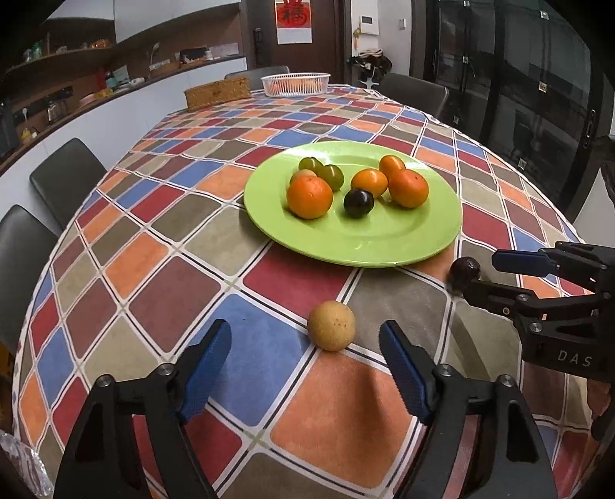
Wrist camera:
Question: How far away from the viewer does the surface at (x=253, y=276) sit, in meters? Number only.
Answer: 0.176

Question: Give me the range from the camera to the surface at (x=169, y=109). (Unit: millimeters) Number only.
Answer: 1377

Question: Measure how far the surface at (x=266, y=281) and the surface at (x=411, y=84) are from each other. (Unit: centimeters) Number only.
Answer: 85.2

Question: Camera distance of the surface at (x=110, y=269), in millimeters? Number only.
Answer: 188

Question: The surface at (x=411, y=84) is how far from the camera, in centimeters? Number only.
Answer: 58.8

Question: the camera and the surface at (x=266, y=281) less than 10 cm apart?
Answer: no

